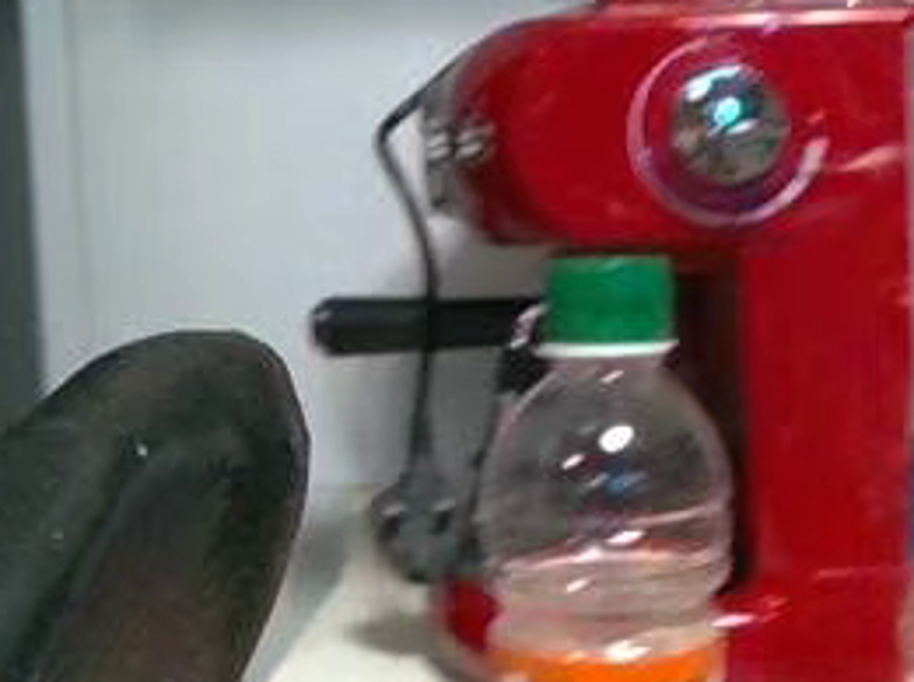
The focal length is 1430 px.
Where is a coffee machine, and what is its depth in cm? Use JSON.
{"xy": [775, 145], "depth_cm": 54.7}
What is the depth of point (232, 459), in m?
0.085
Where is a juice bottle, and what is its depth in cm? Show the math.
Location: (604, 501)
Edges: (495, 627), (716, 627)
Apparent span = 716 - 495 = 221 px
True span ≈ 5.1 cm
Depth = focal length × true span / apparent span = 1430 × 5.1 / 221 = 33.0 cm
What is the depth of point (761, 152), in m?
0.547
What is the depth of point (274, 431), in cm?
9.2
